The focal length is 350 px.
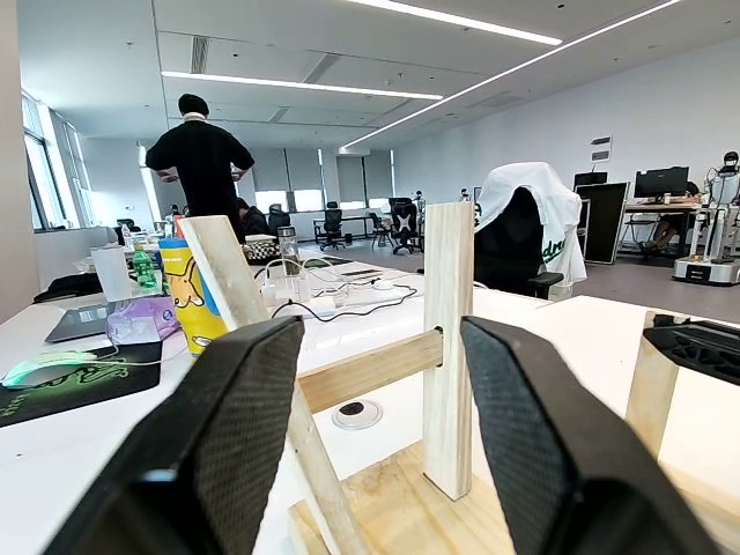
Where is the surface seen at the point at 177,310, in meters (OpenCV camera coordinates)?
(-0.329, 0.012, 0.577)

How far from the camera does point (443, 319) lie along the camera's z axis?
252 millimetres

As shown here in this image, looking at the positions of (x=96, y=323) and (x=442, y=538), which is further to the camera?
(x=96, y=323)

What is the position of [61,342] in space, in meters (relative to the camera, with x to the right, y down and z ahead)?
(-0.671, 0.084, 0.745)

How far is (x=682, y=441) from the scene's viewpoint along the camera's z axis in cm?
32.2

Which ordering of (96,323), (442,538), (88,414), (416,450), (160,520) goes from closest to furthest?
(160,520), (442,538), (416,450), (88,414), (96,323)

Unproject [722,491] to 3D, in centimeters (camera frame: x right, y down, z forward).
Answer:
(26.5, 14.5, 26.4)

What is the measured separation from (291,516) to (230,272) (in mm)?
183

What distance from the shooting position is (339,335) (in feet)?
2.178

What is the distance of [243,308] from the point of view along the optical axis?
16.9cm

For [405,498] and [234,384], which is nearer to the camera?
[234,384]

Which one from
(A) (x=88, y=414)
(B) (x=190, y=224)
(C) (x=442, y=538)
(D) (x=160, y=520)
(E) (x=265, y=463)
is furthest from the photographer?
(A) (x=88, y=414)

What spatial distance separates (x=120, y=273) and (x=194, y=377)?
1322mm

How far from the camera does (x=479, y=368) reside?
0.281 feet

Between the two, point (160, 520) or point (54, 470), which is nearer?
point (160, 520)

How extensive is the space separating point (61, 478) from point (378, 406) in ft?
1.062

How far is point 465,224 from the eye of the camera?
24.5 cm

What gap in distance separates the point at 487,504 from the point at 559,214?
1.601 m

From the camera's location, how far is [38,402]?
0.496 metres

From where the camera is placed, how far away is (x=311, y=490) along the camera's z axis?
0.190m

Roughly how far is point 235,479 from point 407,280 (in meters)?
1.034

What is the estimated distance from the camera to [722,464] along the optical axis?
29.0 cm

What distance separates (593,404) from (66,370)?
0.769m
